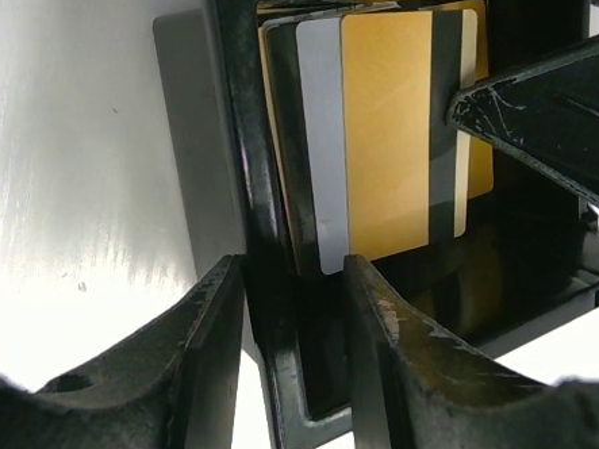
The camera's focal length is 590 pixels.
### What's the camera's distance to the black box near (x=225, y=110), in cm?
12.1 cm

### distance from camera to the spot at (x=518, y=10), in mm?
207 mm

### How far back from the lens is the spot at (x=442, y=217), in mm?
219 mm

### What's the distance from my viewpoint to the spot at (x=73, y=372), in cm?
7.9 cm

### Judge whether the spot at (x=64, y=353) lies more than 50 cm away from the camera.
nope

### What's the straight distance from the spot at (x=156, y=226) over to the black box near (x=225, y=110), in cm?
8.8 cm

